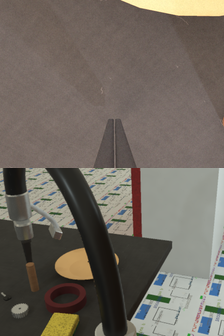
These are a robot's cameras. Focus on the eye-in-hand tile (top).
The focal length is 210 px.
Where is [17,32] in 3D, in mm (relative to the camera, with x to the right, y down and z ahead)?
(-51, -28, 113)

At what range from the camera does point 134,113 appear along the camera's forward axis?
13.6cm

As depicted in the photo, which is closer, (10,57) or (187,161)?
(10,57)

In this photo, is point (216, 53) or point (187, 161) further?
point (187, 161)

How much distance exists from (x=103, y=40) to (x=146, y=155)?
0.298ft

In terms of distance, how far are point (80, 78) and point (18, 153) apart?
0.081 m

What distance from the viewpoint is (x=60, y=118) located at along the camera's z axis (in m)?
0.139

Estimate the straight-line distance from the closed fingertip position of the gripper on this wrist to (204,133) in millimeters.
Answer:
65

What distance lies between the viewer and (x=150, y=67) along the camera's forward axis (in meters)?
0.121

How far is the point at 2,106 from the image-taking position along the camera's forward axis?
5.34 inches

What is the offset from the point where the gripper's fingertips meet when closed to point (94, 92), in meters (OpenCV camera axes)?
(-0.012, -0.020, 0.002)

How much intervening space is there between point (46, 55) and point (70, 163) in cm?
8.7

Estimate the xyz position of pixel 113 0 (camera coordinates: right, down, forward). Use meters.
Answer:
(0.000, -0.042, 0.104)

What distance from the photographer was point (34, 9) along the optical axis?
10.7 centimetres

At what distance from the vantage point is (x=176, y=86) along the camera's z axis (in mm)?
127

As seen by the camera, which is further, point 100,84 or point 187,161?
point 187,161

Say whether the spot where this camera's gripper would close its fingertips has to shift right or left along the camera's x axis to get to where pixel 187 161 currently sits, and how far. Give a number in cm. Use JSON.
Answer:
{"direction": "right", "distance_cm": 5.5}

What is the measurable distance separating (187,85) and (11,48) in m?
0.104

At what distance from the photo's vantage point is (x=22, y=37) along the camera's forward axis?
114mm

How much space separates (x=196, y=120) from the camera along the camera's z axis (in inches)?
5.44

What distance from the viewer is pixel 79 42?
11.5cm

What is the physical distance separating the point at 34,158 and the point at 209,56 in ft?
0.458

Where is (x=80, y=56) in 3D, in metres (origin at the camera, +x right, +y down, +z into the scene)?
(-0.018, -0.016, 0.119)

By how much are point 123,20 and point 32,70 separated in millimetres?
60
